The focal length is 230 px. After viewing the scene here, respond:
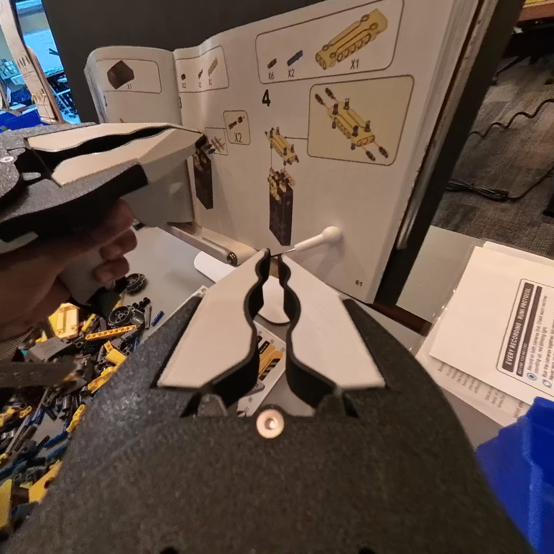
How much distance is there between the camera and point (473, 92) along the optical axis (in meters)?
0.078

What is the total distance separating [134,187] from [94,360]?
0.294 m

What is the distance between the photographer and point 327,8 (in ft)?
0.307

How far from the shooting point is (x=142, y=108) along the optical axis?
0.186m

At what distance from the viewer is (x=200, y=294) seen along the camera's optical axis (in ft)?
1.192

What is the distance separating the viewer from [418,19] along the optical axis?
78mm

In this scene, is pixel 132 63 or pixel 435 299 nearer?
pixel 132 63

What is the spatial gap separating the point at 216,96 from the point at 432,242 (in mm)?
325

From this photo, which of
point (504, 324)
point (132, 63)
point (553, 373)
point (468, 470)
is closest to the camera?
point (468, 470)

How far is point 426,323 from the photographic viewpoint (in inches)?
10.41

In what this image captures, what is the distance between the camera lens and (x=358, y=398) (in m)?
0.062

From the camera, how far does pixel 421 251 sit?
32.7cm

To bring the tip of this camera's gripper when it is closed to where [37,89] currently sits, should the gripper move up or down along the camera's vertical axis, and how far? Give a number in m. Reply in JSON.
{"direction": "up", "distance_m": 0.734}

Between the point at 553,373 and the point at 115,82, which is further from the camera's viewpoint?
the point at 553,373

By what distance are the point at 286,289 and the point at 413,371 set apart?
0.178 feet

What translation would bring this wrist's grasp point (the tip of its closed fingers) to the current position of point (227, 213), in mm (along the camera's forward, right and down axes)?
(37, -41, -37)

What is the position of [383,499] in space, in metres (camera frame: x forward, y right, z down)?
(0.042, 0.019, 0.040)

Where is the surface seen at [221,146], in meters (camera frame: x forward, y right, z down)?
(0.166, -0.039, -0.093)

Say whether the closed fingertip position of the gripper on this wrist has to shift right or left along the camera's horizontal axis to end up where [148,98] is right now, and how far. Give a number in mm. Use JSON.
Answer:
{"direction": "left", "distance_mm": 99}

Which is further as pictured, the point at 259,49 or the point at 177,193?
the point at 177,193

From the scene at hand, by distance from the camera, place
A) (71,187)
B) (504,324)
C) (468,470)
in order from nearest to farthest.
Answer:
(468,470) → (71,187) → (504,324)

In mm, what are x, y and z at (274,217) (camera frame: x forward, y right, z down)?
(158, -2, -40)

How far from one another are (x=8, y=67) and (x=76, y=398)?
6466mm

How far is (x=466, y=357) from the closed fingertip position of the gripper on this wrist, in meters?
0.228

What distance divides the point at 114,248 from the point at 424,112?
0.639ft

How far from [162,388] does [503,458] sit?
0.668 ft

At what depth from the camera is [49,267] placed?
0.133 m
